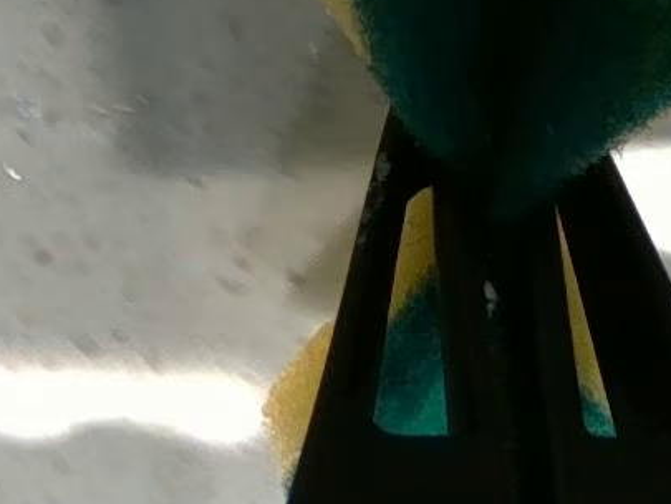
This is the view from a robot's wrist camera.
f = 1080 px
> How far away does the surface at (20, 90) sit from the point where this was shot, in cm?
13.4
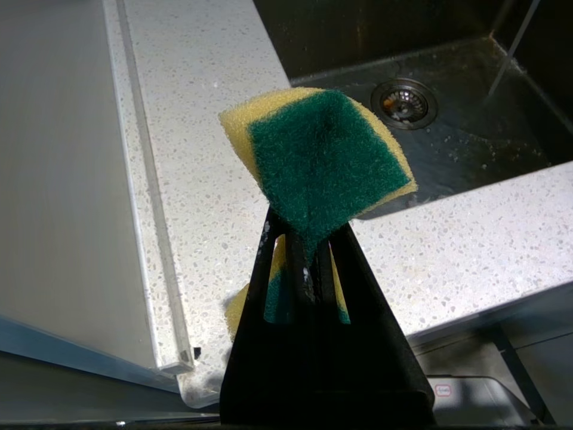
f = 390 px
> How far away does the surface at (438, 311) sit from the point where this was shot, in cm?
30.3
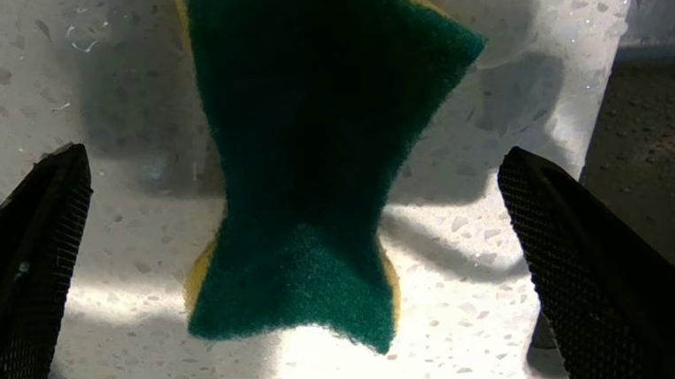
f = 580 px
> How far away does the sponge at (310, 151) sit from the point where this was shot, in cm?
13.0
